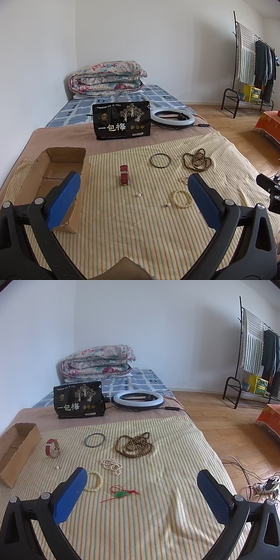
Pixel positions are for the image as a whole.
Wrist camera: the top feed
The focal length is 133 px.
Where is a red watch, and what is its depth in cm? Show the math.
Pixel: (124, 178)
Endpoints: (123, 164), (125, 185)
Size in pixels = √((125 - 123)² + (185 - 164)²) = 21 px
True size ≈ 5.5 cm
Depth = focal length · true size / size in pixels = 133 · 5.5 / 21 = 34.8 cm
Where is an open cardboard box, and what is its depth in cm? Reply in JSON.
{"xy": [61, 170], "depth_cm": 38.4}
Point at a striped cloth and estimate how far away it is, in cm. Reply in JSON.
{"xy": [132, 226], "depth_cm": 24.8}
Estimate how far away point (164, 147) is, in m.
0.49
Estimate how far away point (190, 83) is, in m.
1.72
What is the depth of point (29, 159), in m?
0.42
